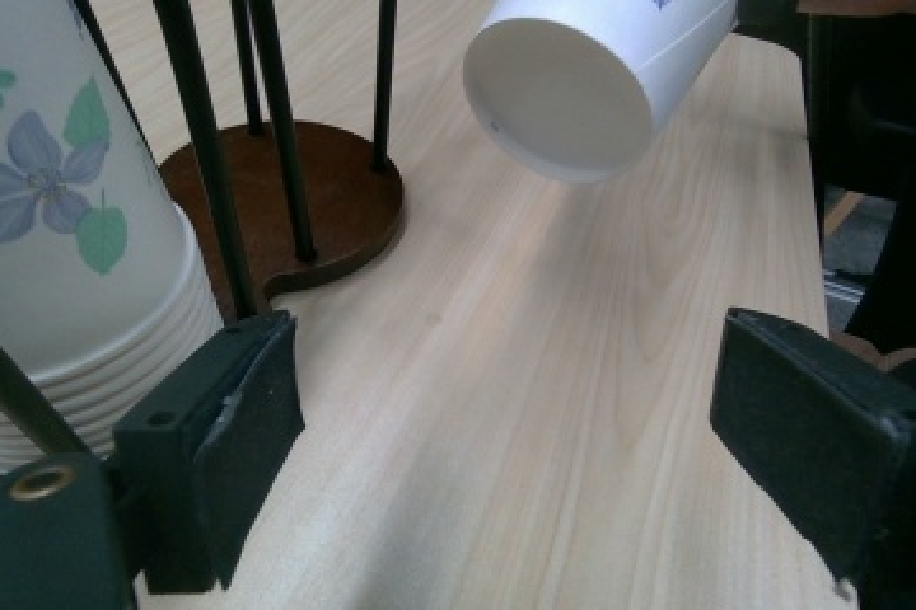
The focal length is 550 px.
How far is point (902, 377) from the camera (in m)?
0.293
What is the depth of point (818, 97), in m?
0.374
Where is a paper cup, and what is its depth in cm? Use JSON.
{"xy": [581, 67], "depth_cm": 13.4}
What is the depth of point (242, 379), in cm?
7.9
